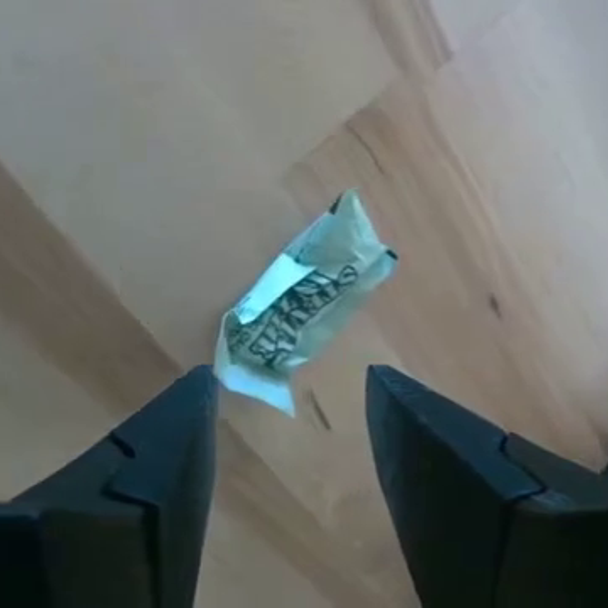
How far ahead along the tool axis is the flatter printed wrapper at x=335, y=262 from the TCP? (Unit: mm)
25 millimeters.
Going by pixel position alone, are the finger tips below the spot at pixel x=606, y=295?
Yes.
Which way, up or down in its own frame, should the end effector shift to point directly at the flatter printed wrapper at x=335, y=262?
Up.
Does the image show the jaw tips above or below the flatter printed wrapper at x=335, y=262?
Below.
